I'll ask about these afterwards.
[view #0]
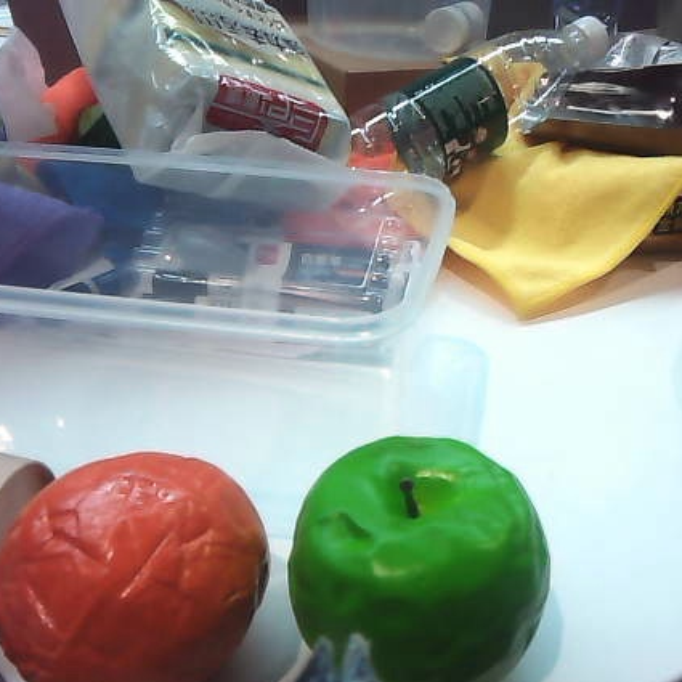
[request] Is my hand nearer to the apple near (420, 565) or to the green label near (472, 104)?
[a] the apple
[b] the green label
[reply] [a] the apple
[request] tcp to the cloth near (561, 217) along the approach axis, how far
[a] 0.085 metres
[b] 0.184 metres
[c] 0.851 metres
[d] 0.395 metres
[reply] [d] 0.395 metres
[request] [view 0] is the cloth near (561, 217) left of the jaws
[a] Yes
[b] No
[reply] [b] No
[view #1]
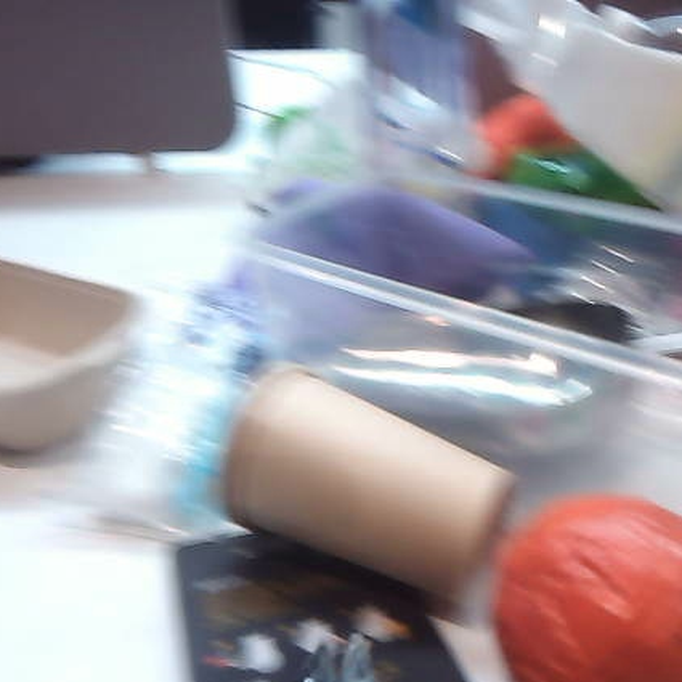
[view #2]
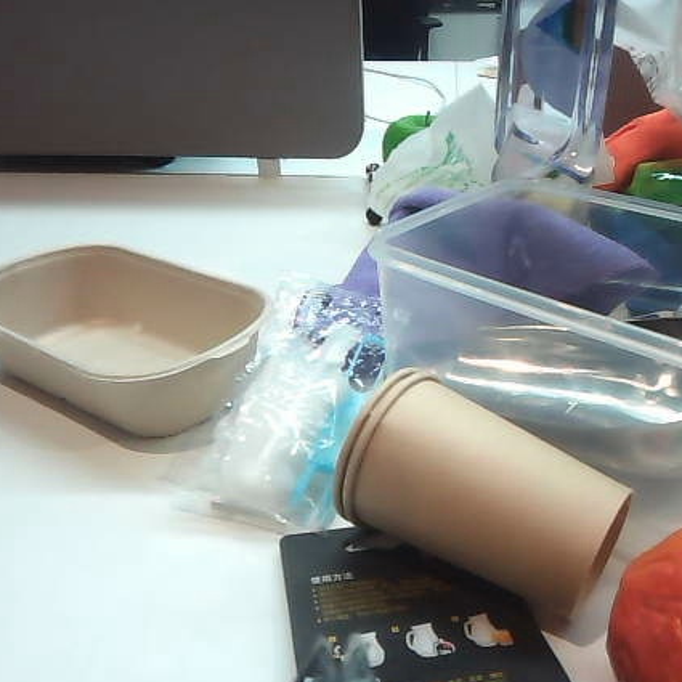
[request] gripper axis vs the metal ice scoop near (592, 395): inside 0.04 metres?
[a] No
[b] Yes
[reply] [a] No
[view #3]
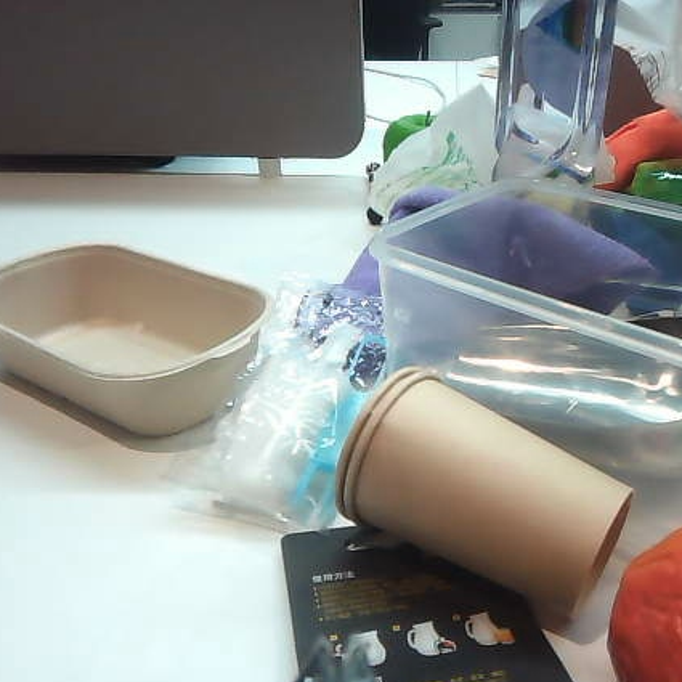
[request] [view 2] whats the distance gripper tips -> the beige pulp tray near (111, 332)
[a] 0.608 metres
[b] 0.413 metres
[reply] [b] 0.413 metres
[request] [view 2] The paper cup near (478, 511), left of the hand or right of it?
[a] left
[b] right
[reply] [b] right
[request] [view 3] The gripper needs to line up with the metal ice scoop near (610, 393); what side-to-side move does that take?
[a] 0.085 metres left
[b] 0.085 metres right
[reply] [b] 0.085 metres right
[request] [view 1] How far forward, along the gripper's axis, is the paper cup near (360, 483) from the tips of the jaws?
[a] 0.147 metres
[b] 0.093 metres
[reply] [a] 0.147 metres
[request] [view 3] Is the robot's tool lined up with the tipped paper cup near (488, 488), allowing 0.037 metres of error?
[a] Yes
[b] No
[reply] [b] No
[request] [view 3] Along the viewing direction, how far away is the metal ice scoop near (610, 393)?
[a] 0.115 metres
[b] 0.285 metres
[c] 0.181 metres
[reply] [b] 0.285 metres
